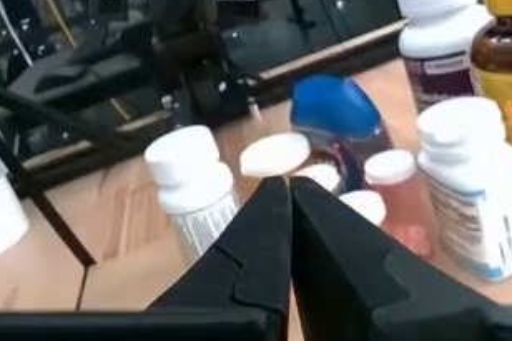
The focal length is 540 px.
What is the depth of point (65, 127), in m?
0.720
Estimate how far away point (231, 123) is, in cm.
73.5
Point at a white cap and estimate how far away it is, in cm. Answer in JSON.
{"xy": [183, 148], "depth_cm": 31.6}
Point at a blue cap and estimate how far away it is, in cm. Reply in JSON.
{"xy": [334, 107], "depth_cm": 32.0}
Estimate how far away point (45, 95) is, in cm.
105.2
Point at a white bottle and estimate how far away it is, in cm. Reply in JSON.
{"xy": [474, 168], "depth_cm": 24.3}
